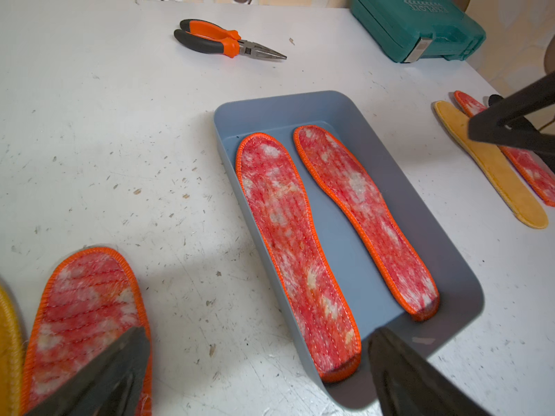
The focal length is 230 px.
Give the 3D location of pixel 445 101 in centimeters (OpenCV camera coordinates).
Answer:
(31.2, -18.7, 45.9)

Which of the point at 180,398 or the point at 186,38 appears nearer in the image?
the point at 180,398

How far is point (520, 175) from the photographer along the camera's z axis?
413mm

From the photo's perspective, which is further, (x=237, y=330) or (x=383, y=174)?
(x=383, y=174)

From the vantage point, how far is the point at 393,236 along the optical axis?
0.27 meters

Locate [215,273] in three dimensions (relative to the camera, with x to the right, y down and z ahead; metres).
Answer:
(-0.056, 0.055, 0.204)

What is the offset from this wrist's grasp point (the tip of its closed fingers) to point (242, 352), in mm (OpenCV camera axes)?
(-21, 59, 89)

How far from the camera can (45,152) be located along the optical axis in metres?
0.20

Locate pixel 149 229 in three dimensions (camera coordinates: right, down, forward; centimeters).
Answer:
(-11.7, 1.9, 20.3)

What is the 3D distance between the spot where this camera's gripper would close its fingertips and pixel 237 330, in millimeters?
108

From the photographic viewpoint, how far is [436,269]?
25.8cm

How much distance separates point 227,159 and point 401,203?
201 mm

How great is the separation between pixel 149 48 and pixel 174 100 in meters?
0.10

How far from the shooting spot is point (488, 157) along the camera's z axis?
0.40 m

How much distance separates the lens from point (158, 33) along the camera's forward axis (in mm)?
324

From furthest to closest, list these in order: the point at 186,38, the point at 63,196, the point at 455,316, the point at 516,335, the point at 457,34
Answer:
the point at 457,34 > the point at 186,38 > the point at 516,335 > the point at 455,316 > the point at 63,196

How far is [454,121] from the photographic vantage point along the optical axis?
1.383 ft

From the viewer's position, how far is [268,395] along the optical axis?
0.583 feet

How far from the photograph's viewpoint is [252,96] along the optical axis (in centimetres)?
32.0

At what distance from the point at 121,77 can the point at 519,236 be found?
1.830 ft

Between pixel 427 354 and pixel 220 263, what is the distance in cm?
17.6

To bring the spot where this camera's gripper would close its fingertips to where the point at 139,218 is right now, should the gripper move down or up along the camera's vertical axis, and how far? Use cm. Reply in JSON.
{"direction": "up", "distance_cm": 4.1}

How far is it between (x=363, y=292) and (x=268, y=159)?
6.37 inches

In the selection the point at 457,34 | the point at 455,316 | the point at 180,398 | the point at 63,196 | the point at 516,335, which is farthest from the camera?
the point at 457,34

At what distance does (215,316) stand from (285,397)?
3.08 inches

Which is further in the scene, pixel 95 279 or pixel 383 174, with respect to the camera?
pixel 383 174

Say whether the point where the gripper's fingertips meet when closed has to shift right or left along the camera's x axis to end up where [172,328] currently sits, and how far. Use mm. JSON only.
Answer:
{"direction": "left", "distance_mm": 76}
